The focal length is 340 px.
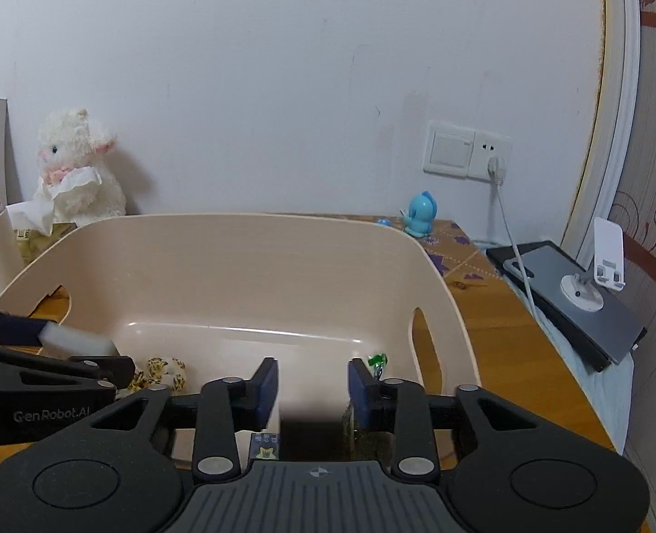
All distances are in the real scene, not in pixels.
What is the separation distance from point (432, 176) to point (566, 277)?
0.32m

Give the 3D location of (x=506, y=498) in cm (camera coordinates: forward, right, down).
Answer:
(4.2, 3.1, 3.9)

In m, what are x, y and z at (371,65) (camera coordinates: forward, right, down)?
(0.469, 0.070, -0.319)

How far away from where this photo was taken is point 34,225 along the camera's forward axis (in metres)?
0.33

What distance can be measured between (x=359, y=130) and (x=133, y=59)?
0.40 m

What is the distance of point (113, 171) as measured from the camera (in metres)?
0.51

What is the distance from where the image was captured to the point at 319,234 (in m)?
0.28

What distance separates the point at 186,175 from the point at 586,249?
878 mm

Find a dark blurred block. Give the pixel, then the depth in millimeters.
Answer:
(311, 437), 231 millimeters

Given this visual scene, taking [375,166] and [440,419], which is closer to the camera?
[440,419]

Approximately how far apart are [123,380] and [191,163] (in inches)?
18.10

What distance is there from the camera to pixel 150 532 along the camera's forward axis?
0.111ft

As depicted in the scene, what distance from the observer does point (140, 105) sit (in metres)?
0.45

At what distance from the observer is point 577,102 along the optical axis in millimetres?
503

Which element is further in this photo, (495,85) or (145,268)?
(495,85)

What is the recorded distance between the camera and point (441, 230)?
22.54 inches

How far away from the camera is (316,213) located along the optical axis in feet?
1.96

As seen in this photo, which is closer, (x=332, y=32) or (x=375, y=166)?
(x=332, y=32)
